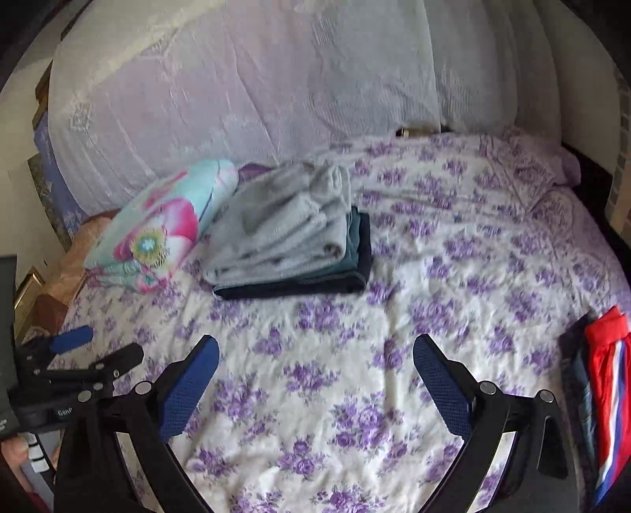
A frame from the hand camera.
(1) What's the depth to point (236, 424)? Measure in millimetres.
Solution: 236 mm.
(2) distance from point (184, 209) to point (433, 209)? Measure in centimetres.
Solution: 54.5 cm.
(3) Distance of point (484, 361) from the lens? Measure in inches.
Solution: 9.0 in.
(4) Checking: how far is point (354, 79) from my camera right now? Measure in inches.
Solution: 16.9 in.
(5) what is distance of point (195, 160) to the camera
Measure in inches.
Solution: 25.8 in.
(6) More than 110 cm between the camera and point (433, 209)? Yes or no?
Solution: No.
